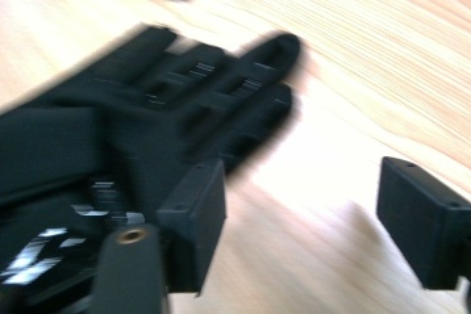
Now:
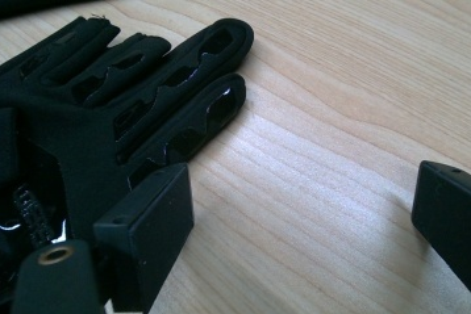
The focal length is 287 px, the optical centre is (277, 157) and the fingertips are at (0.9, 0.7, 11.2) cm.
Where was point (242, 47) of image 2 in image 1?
[291, 59]
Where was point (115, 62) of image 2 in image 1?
[180, 69]
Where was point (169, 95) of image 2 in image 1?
[225, 101]
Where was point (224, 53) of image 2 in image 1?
[275, 63]
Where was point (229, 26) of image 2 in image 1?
[279, 38]
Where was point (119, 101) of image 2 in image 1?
[183, 105]
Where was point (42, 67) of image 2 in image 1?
[117, 71]
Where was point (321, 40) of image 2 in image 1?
[366, 55]
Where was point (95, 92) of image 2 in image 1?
[162, 96]
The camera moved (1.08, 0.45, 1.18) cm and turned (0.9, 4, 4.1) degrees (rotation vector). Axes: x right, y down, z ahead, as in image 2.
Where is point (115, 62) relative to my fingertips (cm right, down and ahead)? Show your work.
Match in image 1: (180, 69)
Lens distortion: small
Corrected for the turn = (180, 69) rotated by (-0.9, -4, -4.1) degrees = (152, 80)
Shift in x = 152 − 115 = 37 px
Pixels from centre = 152 − 277 = -125 px
Depth = (focal length × move right − pixels from centre × move ahead) / shift = (287 × 1.08 − (-125) × 1.18) / 37 = (309.96 − (-147.5)) / 37 = 457.46 / 37 = 12.4 cm
Right of the camera = (x − centre x) × depth / focal length = (115 − 277) × 12.4 / 287 = -7.0 cm
Down from the camera = (y − centre y) × depth / focal length = (62 − 157) × 12.4 / 287 = -4.1 cm
Offset = (right, down, depth) − fingertips = (-7.0, -4.1, 12.4) − (0.9, 0.7, 11.2) = (-7.9, -4.8, 1.2) cm
Between the fingers? no
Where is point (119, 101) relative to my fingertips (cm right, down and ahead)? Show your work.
Match in image 1: (183, 105)
Lens distortion: small
Corrected for the turn = (183, 105) rotated by (-0.9, -4, -4.1) degrees = (157, 116)
Shift in x = 157 − 119 = 38 px
Pixels from centre = 157 − 277 = -120 px
Depth = (focal length × move right − pixels from centre × move ahead) / shift = (287 × 1.08 − (-120) × 1.18) / 38 = (309.96 − (-141.6)) / 38 = 451.56 / 38 = 11.9 cm
Right of the camera = (x − centre x) × depth / focal length = (119 − 277) × 11.9 / 287 = -6.6 cm
Down from the camera = (y − centre y) × depth / focal length = (101 − 157) × 11.9 / 287 = -2.3 cm
Offset = (right, down, depth) − fingertips = (-6.6, -2.3, 11.9) − (0.9, 0.7, 11.2) = (-7.5, -3.0, 0.7) cm
Between the fingers? no
